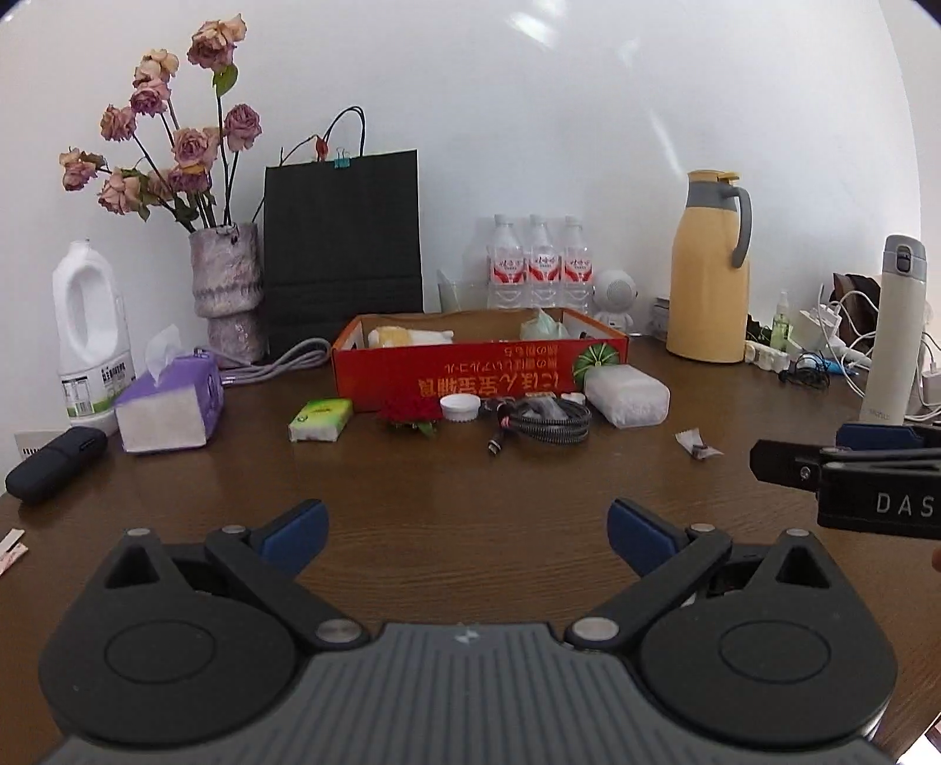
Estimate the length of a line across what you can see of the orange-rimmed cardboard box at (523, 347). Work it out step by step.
Real size ≈ 32.1 cm
Opposite edges: (333, 366), (627, 338)
Size in the image = √((627 − 333)² + (366 − 338)²) = 295 px
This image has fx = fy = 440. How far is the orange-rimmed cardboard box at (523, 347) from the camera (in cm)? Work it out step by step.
Depth = focal length × real size / size in the image = 440 × 32.1 / 295 = 47.9 cm
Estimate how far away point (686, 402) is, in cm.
47.0
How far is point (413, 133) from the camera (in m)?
0.665
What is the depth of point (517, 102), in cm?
66.2
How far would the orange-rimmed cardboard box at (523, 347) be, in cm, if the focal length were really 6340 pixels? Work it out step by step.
Depth = focal length × real size / size in the image = 6340 × 32.1 / 295 = 689.9 cm
